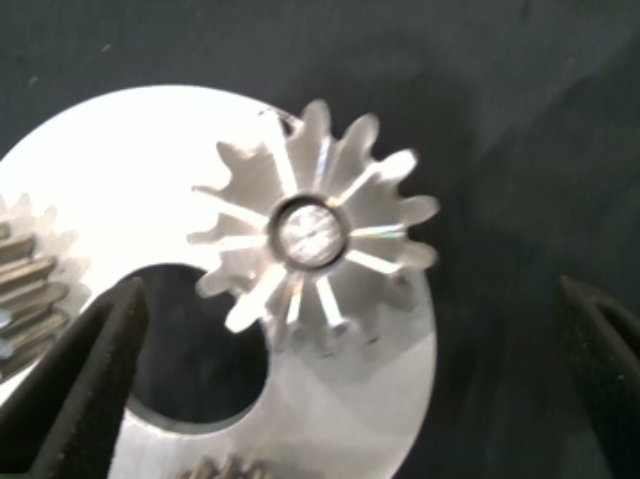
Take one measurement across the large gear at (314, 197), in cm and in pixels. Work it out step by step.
True size ≈ 4.4 cm
Opposite edges: (310, 329), (317, 100)
Apparent size = √((317 − 310)² + (329 − 100)²) = 229 px
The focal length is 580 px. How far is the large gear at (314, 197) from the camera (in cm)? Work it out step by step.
Distance from the camera = focal length × true size ÷ apparent size = 580 × 4.4 ÷ 229 = 11.1 cm
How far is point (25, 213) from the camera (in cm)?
15.6
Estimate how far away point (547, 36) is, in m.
0.135
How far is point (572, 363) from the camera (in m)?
0.119
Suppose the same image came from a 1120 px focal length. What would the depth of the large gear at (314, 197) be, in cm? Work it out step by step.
Distance from the camera = focal length × true size ÷ apparent size = 1120 × 4.4 ÷ 229 = 21.5 cm
